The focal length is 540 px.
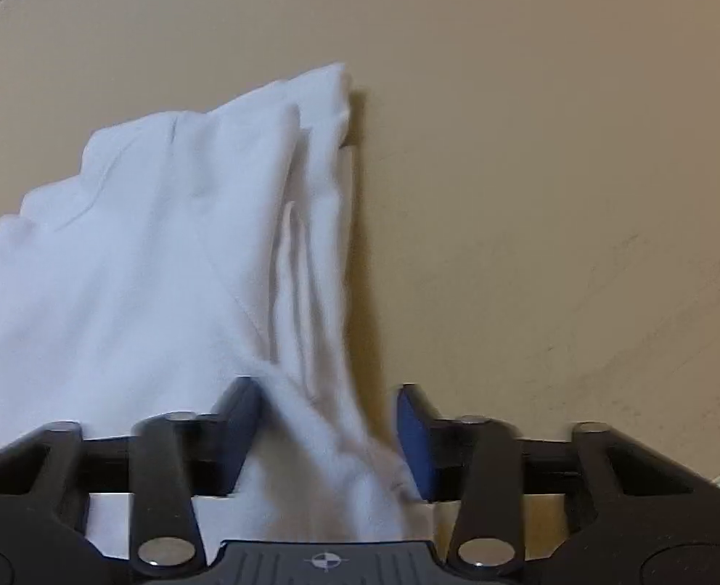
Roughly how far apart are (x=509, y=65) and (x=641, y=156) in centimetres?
9.4

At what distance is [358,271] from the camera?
0.824 feet

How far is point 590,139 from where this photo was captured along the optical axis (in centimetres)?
23.1

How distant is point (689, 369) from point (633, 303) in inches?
1.38

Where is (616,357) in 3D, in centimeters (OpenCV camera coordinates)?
(9.7, 2.5, 18.8)

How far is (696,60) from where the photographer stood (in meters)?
0.224

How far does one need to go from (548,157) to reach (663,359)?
10.7 cm

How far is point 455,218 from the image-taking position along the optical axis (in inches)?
9.53

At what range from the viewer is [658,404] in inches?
6.85

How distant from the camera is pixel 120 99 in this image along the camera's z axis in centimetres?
43.4

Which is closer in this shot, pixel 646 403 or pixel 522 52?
pixel 646 403

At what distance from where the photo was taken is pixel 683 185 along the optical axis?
0.666ft

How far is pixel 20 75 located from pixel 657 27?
2.552 feet

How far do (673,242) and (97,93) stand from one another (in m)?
0.499

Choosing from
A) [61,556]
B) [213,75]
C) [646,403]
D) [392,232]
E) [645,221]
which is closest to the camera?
[61,556]

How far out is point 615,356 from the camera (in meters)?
0.188

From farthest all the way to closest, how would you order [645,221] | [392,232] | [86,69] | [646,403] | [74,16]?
[74,16], [86,69], [392,232], [645,221], [646,403]

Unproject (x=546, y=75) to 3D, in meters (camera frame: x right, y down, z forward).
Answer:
(0.099, -0.112, 0.257)

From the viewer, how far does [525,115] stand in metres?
0.252

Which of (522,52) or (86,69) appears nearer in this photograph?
(522,52)

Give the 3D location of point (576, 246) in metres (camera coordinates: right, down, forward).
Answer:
(0.090, -0.018, 0.214)

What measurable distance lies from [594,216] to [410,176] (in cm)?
9.3

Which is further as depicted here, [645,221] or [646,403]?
[645,221]
